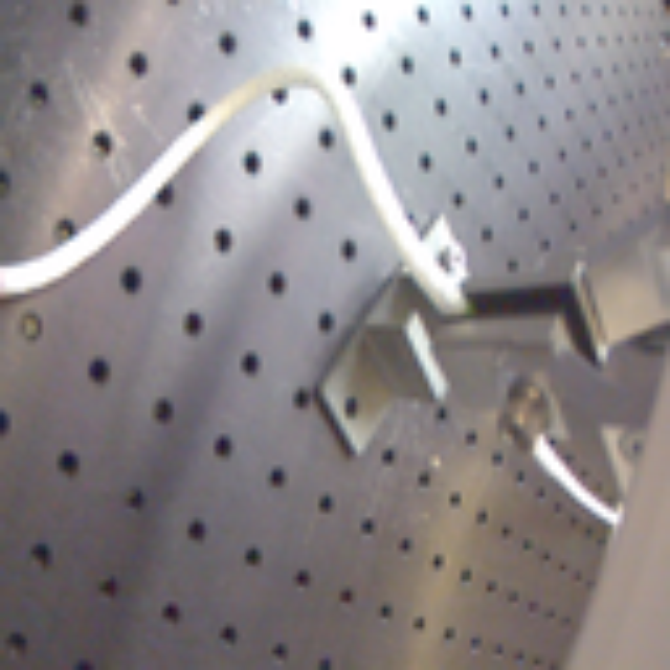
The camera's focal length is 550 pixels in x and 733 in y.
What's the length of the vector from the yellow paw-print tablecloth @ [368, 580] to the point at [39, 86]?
No yellow paw-print tablecloth in view, so I can't say.
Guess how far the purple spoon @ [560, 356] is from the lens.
This image doesn't seem to have a purple spoon in it.
